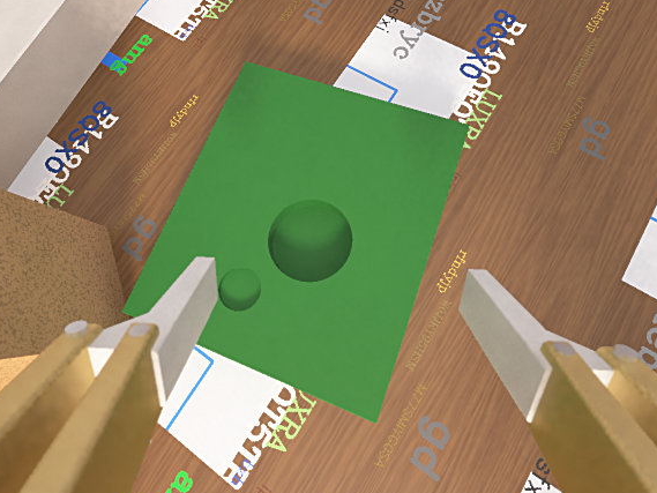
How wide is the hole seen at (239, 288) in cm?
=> about 2.4 cm
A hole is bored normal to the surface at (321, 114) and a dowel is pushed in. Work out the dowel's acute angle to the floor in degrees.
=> about 90°
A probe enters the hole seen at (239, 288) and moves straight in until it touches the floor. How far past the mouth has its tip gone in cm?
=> about 0.4 cm
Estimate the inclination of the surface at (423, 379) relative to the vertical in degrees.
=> about 90°
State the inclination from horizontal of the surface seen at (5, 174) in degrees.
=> about 90°
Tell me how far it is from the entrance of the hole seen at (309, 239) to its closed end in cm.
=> about 1.3 cm
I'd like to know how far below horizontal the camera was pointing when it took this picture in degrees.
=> about 79°
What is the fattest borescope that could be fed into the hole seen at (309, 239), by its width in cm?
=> about 4.7 cm
